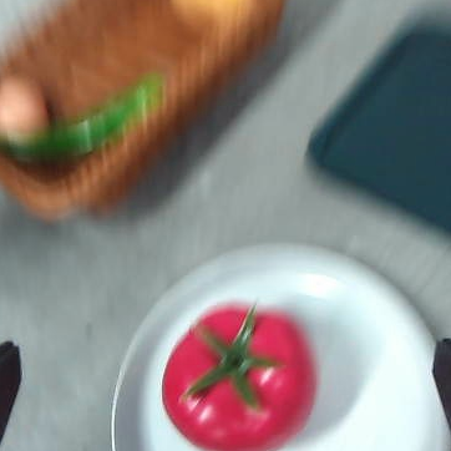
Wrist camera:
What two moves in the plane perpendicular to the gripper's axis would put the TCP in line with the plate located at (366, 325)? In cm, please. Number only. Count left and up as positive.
-7.9, -9.8
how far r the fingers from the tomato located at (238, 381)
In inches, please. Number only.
6.0
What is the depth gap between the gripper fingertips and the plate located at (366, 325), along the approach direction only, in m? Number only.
0.174
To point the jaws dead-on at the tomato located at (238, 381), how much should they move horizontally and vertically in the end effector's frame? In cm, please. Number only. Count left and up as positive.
-0.5, -9.5
